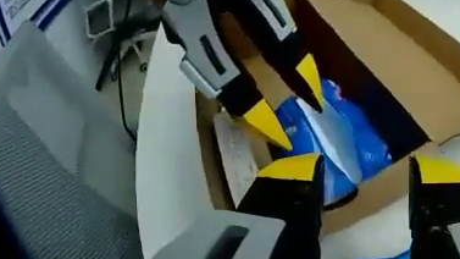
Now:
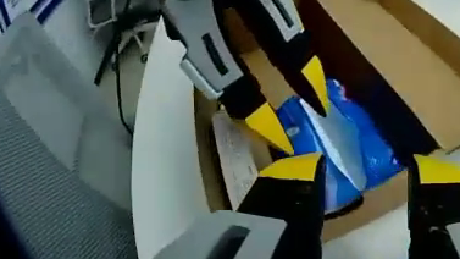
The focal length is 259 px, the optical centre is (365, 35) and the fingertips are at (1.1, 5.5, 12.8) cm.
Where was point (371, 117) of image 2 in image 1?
[365, 114]
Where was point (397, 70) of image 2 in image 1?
[389, 68]
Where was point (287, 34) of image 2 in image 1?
[280, 34]
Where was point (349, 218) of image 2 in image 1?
[346, 209]
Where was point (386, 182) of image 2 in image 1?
[379, 174]
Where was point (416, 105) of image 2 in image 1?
[407, 101]
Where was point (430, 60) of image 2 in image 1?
[422, 59]
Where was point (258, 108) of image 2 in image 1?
[255, 104]
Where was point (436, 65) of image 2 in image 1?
[428, 63]
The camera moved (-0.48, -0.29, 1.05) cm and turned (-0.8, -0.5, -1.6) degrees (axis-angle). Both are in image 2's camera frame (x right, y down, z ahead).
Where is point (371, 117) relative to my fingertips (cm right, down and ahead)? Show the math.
Same point in image 1: (365, 114)
Lens distortion: small
With the camera's turn undone = (365, 114) rotated by (0.8, 0.5, 1.6) degrees = (365, 110)
Shift in y = 110 - 117 = -7 px, too small to triangulate
Depth by eye ≈ 22.0 cm
Right of the camera ≈ 0.5 cm
Down from the camera ≈ 7.2 cm
From the fingertips = (right, down, depth) - fingertips = (0.5, 7.2, 22.0) - (1.1, 5.5, 12.8) = (-0.6, 1.7, 9.2) cm
Would the fingertips close on that exact spot? no
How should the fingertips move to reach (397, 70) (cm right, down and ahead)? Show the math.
Same point in image 1: (389, 68)
Lens distortion: small
With the camera's turn undone = (389, 68) rotated by (0.8, 0.5, 1.6) degrees = (390, 65)
Shift in x = 390 - 397 = -7 px, too small to triangulate
Depth by eye ≈ 24.3 cm
Right of the camera = (x - centre x) * depth / focal length = (397 - 365) * 24.3 / 259 = 3.0 cm
Down from the camera = (y - centre y) * depth / focal length = (70 - 35) * 24.3 / 259 = 3.3 cm
From the fingertips = (right, down, depth) - fingertips = (3.0, 3.3, 24.3) - (1.1, 5.5, 12.8) = (1.9, -2.2, 11.5) cm
Would the fingertips close on that exact spot? no
